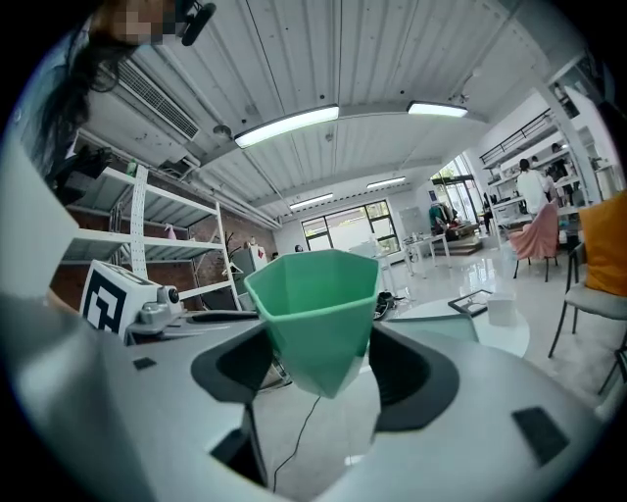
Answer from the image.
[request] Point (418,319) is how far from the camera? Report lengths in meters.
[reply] roughly 0.490 m
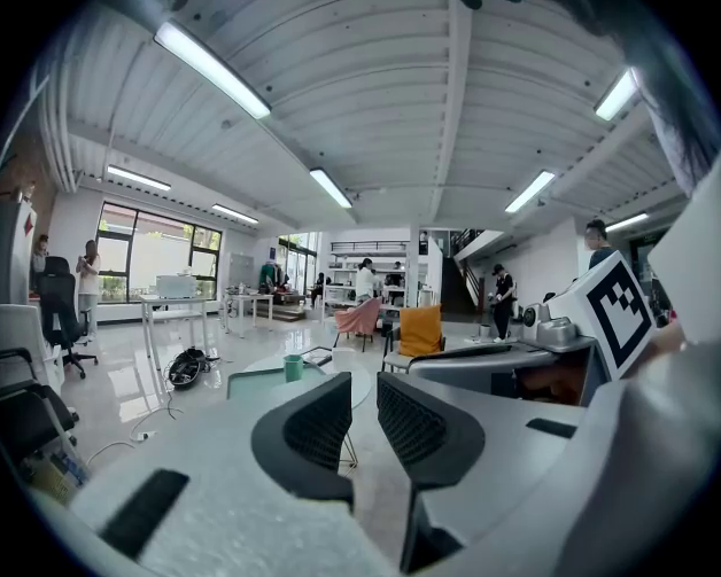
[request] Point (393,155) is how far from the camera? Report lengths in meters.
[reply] roughly 2.080 m
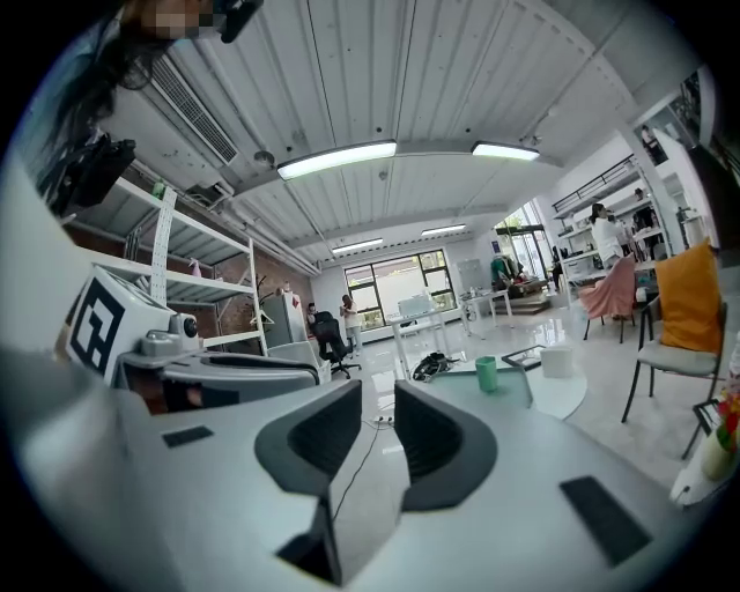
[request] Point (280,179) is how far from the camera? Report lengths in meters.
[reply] roughly 1.685 m
